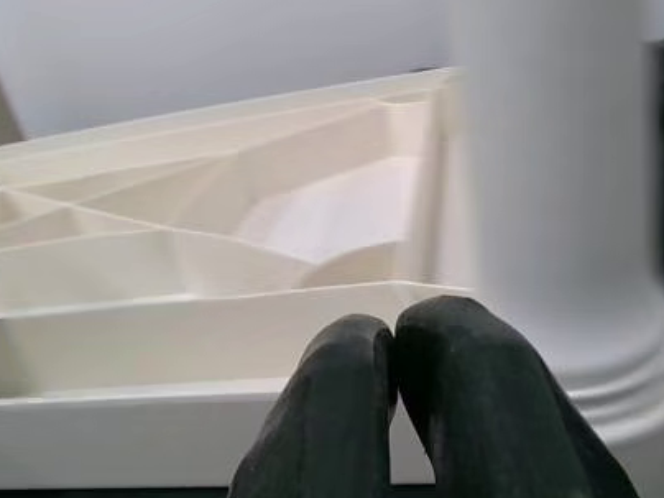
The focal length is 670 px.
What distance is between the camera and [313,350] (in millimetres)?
80

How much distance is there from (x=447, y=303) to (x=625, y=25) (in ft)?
0.24

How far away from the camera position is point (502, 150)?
138 millimetres

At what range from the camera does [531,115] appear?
132 mm

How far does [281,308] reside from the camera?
0.669 feet

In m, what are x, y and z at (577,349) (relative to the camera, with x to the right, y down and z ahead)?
(0.056, 0.023, 0.149)

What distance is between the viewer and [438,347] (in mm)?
80

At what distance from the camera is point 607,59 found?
0.13 m

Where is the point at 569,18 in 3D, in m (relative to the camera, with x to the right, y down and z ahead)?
(0.044, -0.043, 0.124)

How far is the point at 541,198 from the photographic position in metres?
0.14

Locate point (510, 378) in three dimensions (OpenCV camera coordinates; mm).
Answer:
(19, 14, 69)

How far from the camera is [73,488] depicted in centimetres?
22.0

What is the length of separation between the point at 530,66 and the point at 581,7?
0.01 metres

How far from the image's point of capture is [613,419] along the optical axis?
0.15m
